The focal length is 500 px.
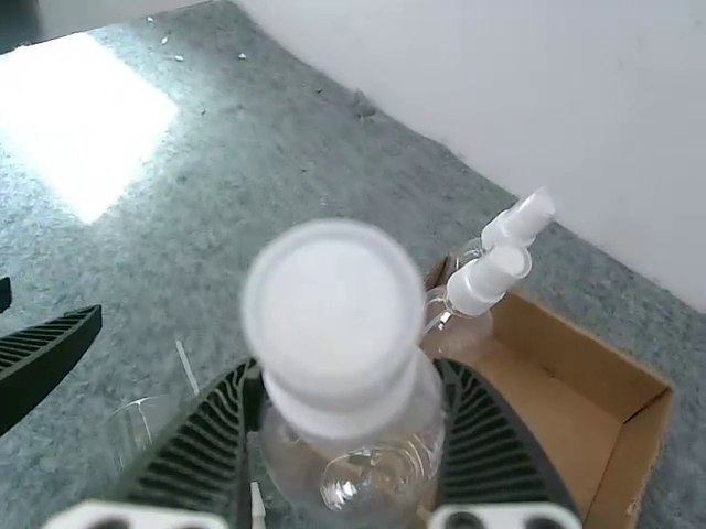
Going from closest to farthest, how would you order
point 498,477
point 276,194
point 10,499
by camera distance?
1. point 498,477
2. point 10,499
3. point 276,194

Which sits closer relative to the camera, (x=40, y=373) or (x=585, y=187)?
(x=40, y=373)

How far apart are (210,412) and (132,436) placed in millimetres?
215

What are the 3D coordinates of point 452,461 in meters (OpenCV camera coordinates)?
(0.016, 0.036, 0.091)

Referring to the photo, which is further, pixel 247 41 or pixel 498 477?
pixel 247 41

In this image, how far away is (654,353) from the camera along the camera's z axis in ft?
1.293

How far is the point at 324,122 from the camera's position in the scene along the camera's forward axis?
1.727 ft

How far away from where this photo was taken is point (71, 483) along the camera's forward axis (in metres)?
0.262

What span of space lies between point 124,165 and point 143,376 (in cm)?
21.3

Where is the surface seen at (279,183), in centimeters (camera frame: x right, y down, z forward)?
(-7.6, -7.4, 44.9)

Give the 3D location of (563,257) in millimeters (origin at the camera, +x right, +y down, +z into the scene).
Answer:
(183, -8, 457)

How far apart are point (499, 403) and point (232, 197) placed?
14.24 inches

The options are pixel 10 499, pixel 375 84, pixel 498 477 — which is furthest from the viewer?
pixel 375 84

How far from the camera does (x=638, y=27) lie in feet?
1.214

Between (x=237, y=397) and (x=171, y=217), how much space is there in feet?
1.058

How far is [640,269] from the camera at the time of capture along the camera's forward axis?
1.541 feet

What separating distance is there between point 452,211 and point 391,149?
4.16 inches

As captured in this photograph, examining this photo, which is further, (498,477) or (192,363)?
(192,363)

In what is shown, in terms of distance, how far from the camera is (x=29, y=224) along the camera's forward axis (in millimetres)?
375

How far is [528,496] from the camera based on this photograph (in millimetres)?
81

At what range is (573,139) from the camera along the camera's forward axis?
451 millimetres

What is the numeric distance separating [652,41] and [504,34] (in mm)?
123

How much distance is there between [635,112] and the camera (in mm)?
403
